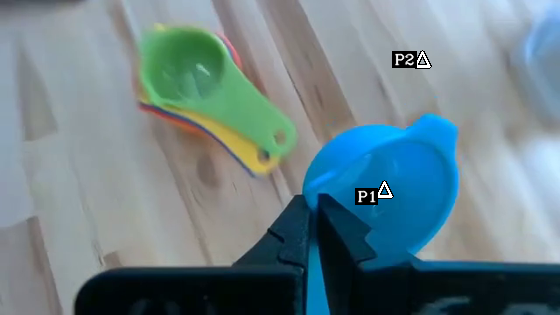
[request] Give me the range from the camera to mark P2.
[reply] roughly 29.9 cm
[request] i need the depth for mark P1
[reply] roughly 13.5 cm
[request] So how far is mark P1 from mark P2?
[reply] roughly 22.6 cm
